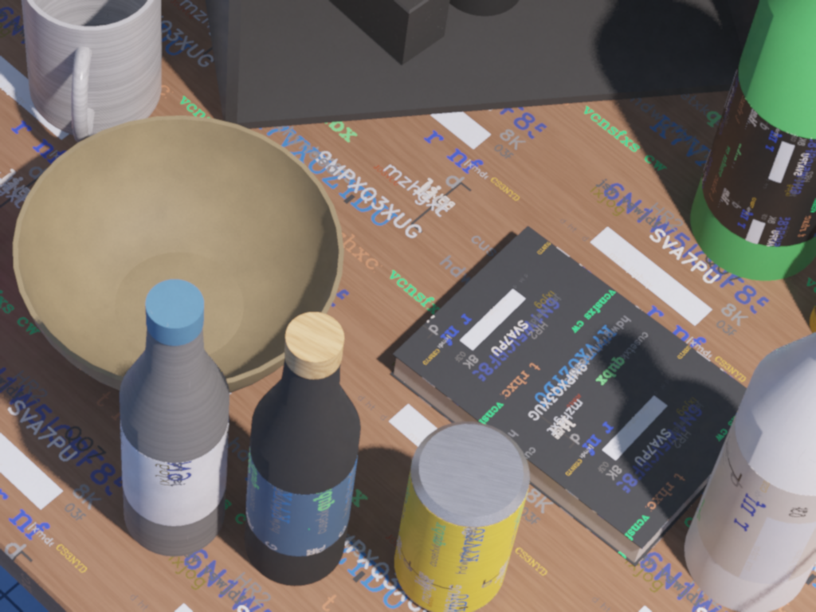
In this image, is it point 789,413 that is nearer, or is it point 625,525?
point 789,413

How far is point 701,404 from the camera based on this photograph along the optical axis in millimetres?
1427

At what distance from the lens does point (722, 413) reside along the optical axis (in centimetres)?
142.5

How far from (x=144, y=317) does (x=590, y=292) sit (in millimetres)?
280

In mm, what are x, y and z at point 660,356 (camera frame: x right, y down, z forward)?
(157, 31, 1443)

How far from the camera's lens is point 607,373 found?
1.433 metres

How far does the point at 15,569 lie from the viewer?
1.369 metres

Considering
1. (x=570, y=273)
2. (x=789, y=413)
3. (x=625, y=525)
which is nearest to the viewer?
(x=789, y=413)

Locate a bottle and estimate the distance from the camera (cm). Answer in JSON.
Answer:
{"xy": [174, 429], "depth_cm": 124.7}

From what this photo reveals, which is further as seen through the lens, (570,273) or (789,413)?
(570,273)

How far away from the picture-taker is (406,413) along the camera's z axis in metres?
1.434

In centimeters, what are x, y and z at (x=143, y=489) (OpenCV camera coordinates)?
(-14.9, 10.3, 130.7)

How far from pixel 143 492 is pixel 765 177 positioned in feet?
1.400

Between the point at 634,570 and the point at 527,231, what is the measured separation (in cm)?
23.5

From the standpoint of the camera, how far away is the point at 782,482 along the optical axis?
1.251m

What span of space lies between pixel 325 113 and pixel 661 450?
12.97 inches

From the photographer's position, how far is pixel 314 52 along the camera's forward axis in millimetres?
1570

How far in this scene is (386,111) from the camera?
1.549m
